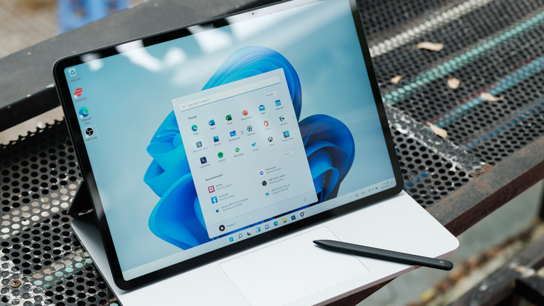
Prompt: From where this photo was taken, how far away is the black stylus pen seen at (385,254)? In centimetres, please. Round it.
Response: about 83 centimetres

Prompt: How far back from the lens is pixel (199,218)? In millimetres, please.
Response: about 829 millimetres

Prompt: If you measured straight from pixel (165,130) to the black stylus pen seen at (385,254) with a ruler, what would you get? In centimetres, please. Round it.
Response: about 24 centimetres

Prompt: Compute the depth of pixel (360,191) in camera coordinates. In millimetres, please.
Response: about 893 millimetres

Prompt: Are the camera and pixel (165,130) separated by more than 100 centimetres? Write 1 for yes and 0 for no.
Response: 0

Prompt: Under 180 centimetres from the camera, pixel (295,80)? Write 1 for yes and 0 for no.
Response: 1

